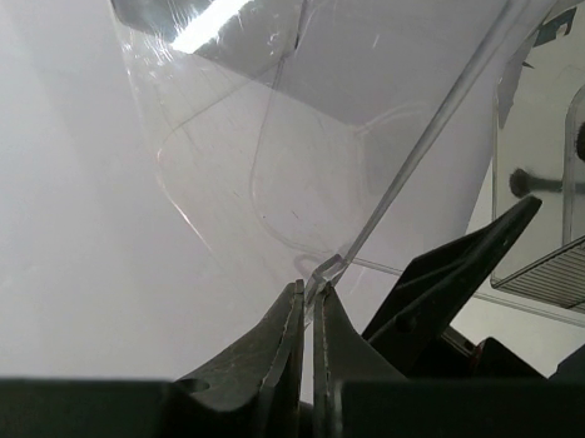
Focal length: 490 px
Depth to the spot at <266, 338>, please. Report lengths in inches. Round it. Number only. 4
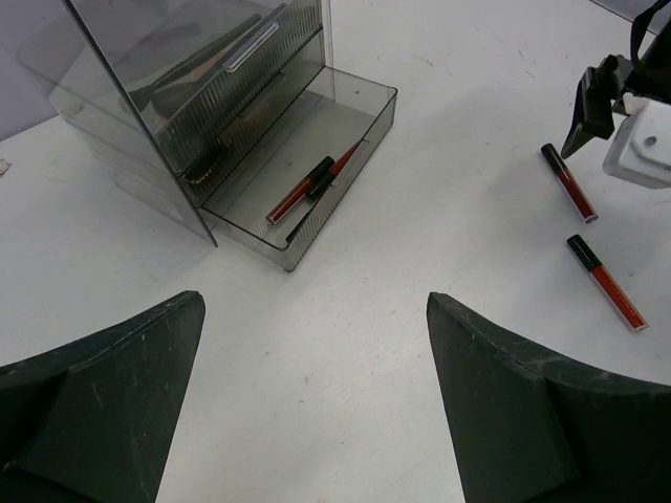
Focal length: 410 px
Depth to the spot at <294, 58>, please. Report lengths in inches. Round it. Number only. 17
